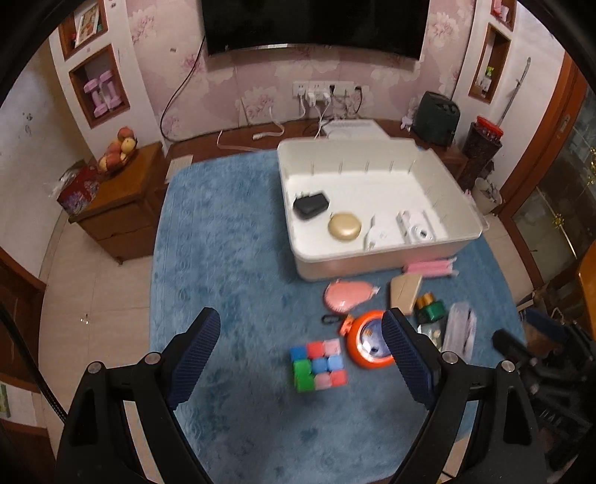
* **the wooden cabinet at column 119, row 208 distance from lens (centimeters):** 74.8
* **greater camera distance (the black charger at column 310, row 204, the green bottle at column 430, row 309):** black charger
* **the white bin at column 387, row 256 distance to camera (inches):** 11.3
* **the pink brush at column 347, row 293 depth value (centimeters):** 31.2
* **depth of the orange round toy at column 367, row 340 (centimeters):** 26.1
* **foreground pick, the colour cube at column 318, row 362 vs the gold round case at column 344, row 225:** colour cube
